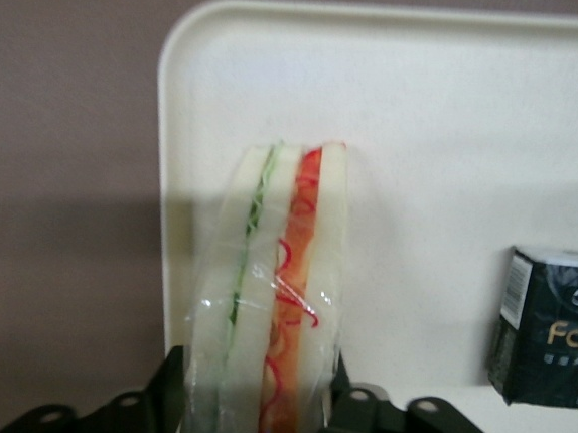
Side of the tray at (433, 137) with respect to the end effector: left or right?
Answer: right
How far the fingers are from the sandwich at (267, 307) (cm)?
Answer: 4.0
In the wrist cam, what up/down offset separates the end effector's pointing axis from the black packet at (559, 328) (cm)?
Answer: 0.7 up
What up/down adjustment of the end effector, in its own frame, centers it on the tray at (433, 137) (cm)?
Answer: 9.2 up
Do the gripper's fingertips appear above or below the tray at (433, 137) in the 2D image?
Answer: below
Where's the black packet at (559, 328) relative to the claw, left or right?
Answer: right
